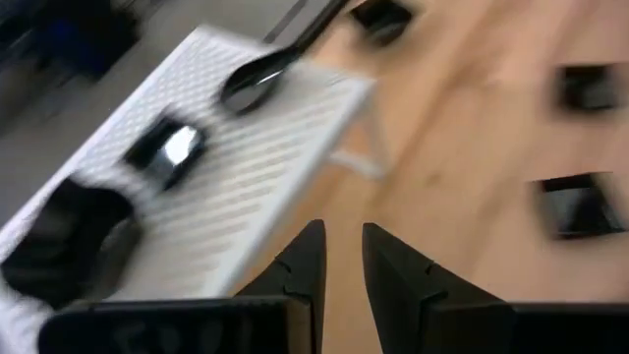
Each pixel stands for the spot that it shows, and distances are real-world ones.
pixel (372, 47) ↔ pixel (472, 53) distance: 6 inches.
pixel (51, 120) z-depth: 84 inches.
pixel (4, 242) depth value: 11 inches.
